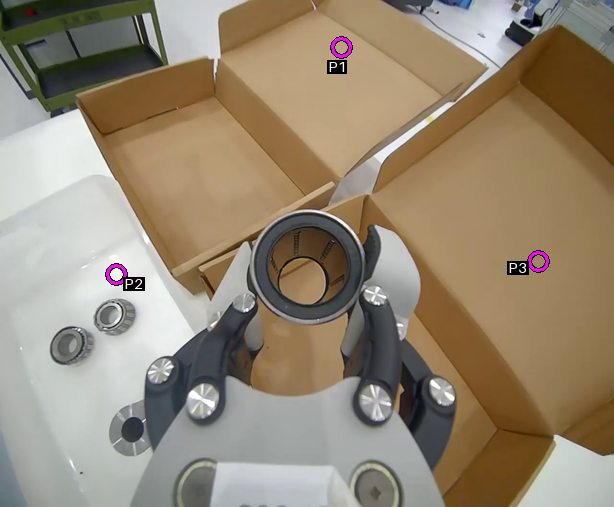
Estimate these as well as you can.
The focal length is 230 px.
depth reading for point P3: 19.9 centimetres
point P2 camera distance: 26.3 centimetres
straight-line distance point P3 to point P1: 39.2 centimetres
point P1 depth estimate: 34.8 centimetres
